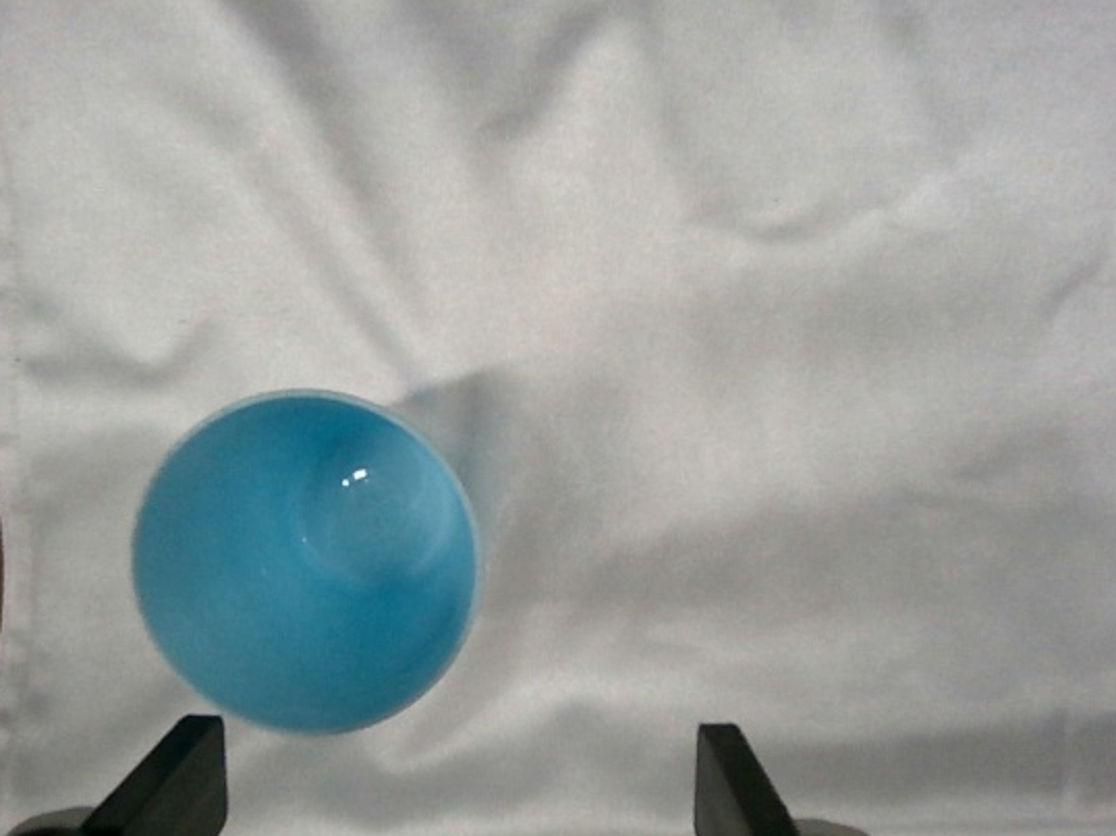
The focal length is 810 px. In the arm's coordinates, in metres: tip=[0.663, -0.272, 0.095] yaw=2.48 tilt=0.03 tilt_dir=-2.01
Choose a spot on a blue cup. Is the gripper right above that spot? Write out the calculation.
Blue cup: pixel (305, 540)
Spot straight below the gripper: (482, 634)
Offset right in the image ≈ -0.054 m
Offset up in the image ≈ 0.032 m
Image right, in the arm's axes = (cos(yaw), sin(yaw)) = (cos(2.48), sin(2.48)) = (-0.789, 0.614)
Image up, in the arm's axes = (-sin(yaw), cos(yaw)) = (-0.614, -0.789)
Move = offset right · image right + offset up · image up = -0.054 · (-0.789, 0.614) + 0.032 · (-0.614, -0.789) = (0.023, -0.058) m
Target = tip + move = (0.663, -0.272) + (0.023, -0.058) = (0.686, -0.330) m
Length of the move = √(0.023² + (-0.058)²) = 0.062 m
Lined up (within 0.02 m)? 0.062 ≥ 0.02, so no
